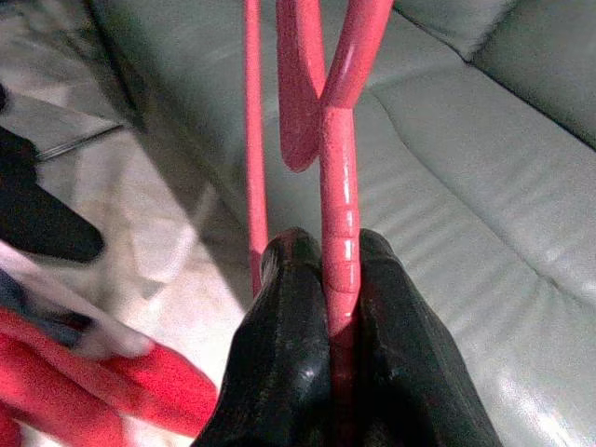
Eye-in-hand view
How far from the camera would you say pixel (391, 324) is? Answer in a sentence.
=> Measured from the camera, pixel (391, 324) is 5.9 cm away.
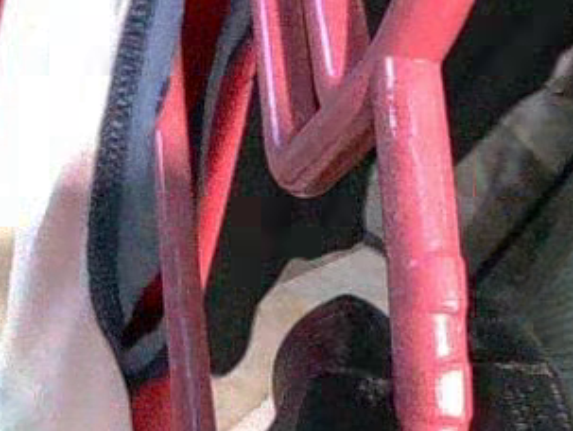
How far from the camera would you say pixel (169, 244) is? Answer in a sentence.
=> Measured from the camera, pixel (169, 244) is 14.3 cm away.
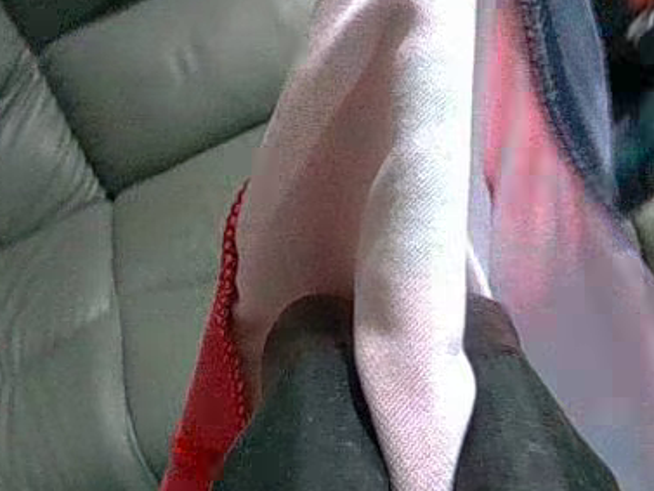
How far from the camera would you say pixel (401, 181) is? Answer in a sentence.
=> Measured from the camera, pixel (401, 181) is 6.9 cm away.
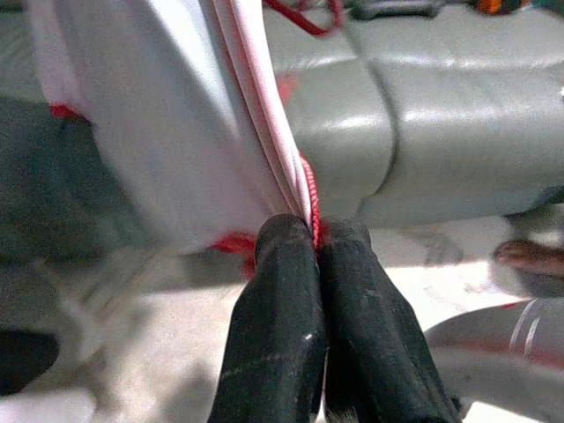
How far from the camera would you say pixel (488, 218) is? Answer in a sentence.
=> Measured from the camera, pixel (488, 218) is 96.9 cm away.
